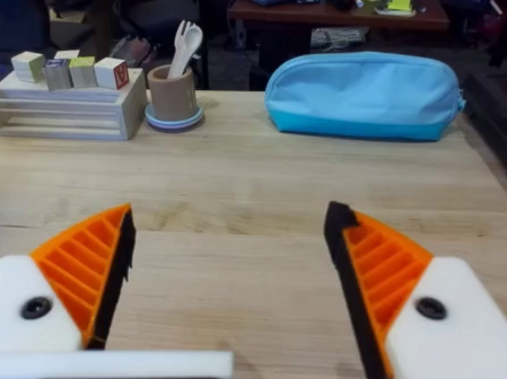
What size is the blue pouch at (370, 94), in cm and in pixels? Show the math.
Real size ≈ 24.1 cm
Opposite edges: (267, 87), (463, 101)
Apparent size = sqrt((463 - 267)^2 + (101 - 87)^2) = 196 px
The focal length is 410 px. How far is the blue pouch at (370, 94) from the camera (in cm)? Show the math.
Depth = focal length * real size / apparent size = 410 * 24.1 / 196 = 50.4 cm
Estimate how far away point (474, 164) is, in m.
0.485
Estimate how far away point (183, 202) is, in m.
0.437
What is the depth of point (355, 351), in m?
0.305
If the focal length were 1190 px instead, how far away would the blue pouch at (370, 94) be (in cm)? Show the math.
Depth = focal length * real size / apparent size = 1190 * 24.1 / 196 = 146.3 cm
